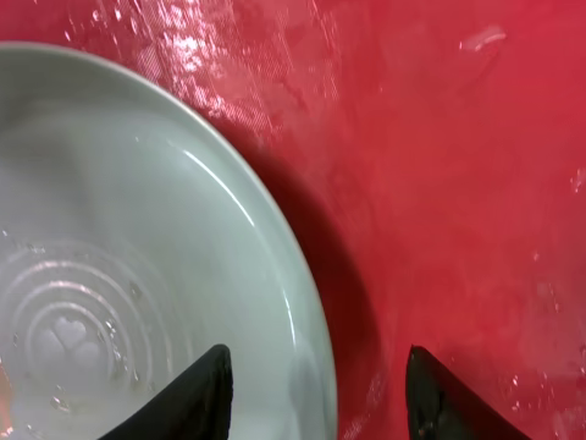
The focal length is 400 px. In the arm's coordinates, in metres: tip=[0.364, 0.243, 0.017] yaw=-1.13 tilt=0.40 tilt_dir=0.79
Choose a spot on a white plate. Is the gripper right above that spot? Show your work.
White plate: pixel (109, 221)
Spot straight below the gripper: (326, 339)
Gap right in the picture ≈ -0.066 m
Gap up in the picture ≈ 0.032 m
Picture right, in the arm's axes = (cos(yaw), sin(yaw)) = (cos(-1.13), sin(-1.13)) = (0.427, -0.904)
Picture up, in the arm's axes = (-sin(yaw), cos(yaw)) = (0.904, 0.427)
Move = gap right · picture right + gap up · picture up = -0.066 · (0.427, -0.904) + 0.032 · (0.904, 0.427) = (0.001, 0.073) m
Target = tip + move = (0.364, 0.243) + (0.001, 0.073) = (0.365, 0.316) m
Distance to move = √(0.001² + 0.073²) = 0.073 m
Lined up (within 0.02 m)? 0.073 ≥ 0.02, so no
